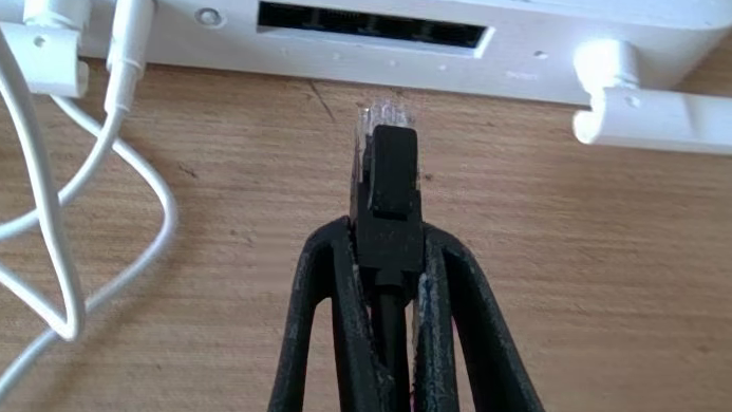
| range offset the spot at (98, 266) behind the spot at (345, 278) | 42 mm |
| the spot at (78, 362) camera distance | 137 mm |
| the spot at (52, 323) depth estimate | 129 mm |
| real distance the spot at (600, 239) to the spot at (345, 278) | 92 mm |
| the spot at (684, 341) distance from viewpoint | 162 mm |
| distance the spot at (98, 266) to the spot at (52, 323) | 21 mm |
